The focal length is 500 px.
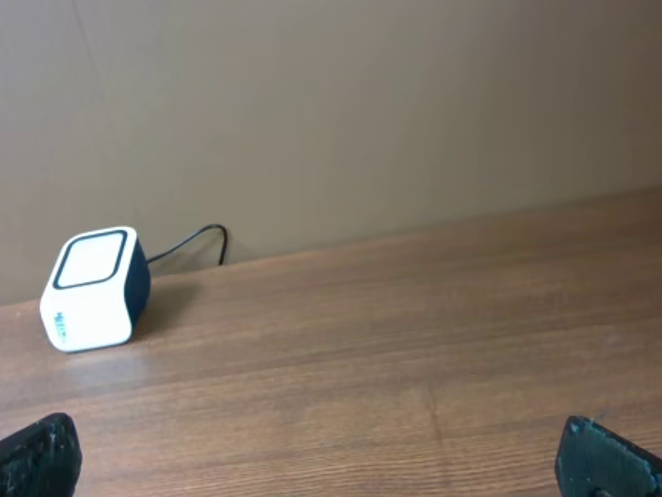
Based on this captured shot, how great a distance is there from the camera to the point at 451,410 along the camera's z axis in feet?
1.14

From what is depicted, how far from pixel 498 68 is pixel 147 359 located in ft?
1.59

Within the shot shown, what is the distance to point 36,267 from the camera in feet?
2.11

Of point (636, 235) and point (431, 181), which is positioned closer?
point (636, 235)

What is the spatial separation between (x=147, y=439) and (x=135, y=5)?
0.43 metres

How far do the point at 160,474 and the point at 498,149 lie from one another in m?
0.50

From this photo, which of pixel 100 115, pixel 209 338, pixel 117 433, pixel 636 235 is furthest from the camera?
pixel 100 115

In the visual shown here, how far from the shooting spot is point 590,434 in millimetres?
85

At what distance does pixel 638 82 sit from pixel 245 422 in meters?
0.56

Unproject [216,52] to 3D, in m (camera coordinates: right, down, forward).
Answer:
(-0.125, -0.213, 0.542)

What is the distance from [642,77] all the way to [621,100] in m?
0.03

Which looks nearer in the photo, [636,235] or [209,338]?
[209,338]

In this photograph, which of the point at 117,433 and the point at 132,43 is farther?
the point at 132,43

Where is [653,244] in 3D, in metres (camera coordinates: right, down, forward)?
(0.325, -0.004, 0.506)

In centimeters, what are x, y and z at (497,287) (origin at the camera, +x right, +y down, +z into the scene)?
(16.0, 3.8, 48.3)

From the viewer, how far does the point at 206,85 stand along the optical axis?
55.6 cm

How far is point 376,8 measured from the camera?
532mm

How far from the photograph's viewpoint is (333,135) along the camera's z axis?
1.927ft

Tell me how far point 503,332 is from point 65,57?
0.53 meters

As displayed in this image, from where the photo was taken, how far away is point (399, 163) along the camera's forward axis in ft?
1.98

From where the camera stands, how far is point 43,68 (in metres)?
0.54

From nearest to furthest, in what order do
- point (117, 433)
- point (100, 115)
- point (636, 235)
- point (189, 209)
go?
point (117, 433) < point (636, 235) < point (100, 115) < point (189, 209)

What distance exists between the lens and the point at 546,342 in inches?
15.61
